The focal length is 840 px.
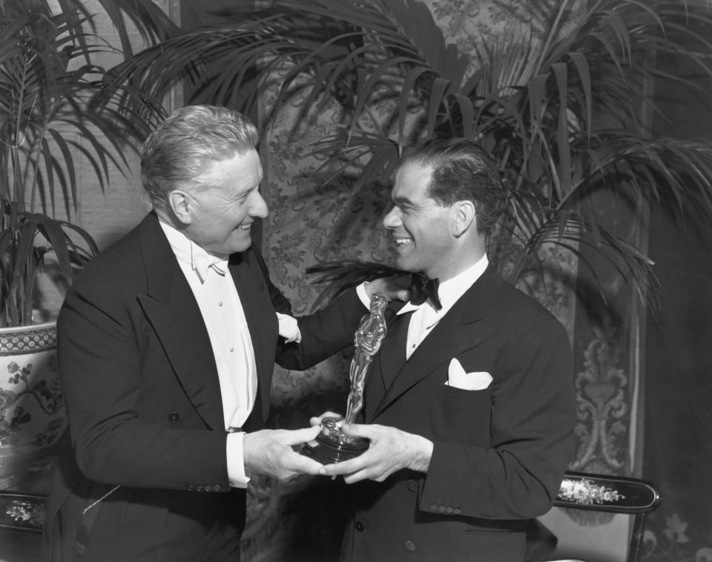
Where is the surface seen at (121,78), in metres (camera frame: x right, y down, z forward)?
(-0.77, -0.66, 2.76)

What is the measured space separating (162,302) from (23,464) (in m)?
1.17

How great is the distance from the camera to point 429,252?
6.33 ft

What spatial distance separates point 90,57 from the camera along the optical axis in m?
3.12

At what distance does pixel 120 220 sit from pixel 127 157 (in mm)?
238

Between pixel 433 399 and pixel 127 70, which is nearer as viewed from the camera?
pixel 433 399

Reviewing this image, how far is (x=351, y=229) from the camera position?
3.22m

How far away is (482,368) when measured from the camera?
182cm

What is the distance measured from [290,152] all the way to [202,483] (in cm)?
174

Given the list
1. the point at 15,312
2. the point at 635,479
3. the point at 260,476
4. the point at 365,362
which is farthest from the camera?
the point at 260,476

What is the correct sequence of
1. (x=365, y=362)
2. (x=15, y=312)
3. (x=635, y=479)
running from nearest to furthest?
(x=365, y=362)
(x=635, y=479)
(x=15, y=312)

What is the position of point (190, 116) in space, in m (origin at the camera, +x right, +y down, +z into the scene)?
(-0.36, -0.35, 1.82)

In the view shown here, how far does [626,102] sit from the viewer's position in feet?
9.91

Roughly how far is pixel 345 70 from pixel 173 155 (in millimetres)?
1354

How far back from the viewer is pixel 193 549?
194 centimetres

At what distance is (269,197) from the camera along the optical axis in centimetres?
325

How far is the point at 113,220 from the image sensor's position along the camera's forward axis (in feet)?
10.4

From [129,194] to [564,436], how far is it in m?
2.02

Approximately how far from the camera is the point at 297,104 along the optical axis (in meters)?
3.15

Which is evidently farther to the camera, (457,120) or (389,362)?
(457,120)

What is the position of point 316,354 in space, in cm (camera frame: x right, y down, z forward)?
(-11, 20, 230)

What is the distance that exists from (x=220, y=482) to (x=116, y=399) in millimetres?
269

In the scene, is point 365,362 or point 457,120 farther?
point 457,120
